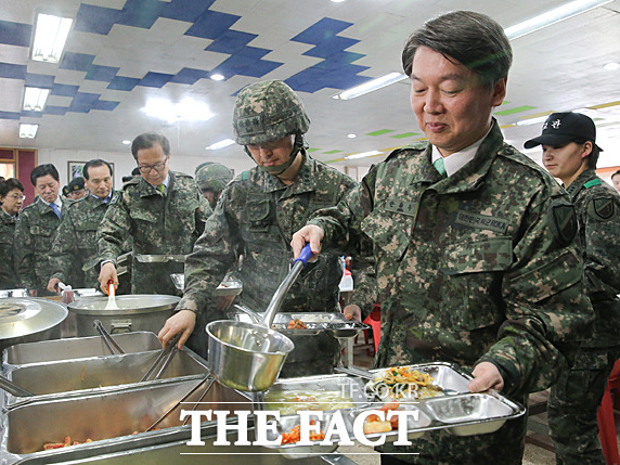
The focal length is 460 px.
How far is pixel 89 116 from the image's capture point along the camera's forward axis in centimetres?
804

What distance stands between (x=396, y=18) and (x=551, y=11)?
150 centimetres

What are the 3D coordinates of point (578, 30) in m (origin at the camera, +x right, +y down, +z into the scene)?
(2.90, -2.18, 5.09)

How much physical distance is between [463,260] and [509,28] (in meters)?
4.83

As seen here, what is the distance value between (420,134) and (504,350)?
1057 cm

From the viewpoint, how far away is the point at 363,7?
14.7 ft

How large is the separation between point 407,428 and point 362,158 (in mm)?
13914

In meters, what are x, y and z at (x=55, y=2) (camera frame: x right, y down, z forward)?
(-2.31, -2.09, 4.17)

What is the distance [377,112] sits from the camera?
855 cm

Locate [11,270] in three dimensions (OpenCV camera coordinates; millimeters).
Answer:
(-3372, 429, 5164)

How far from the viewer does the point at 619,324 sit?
2.21 meters

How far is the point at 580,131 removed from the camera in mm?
2319

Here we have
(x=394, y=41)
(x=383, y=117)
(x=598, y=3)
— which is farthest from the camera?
(x=383, y=117)

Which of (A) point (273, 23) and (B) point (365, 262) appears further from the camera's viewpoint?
(A) point (273, 23)

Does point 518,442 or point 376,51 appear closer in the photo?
point 518,442

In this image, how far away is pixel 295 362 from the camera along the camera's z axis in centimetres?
179

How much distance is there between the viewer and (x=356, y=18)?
4739mm

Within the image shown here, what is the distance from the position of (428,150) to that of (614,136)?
12132 millimetres

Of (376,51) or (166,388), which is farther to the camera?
(376,51)

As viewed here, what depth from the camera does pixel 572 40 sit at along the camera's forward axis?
5369mm

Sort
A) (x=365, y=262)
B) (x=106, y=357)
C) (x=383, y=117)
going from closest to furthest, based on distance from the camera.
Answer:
(x=106, y=357) → (x=365, y=262) → (x=383, y=117)

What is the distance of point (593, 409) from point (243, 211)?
1820 mm

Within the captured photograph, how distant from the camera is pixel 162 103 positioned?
7438 mm
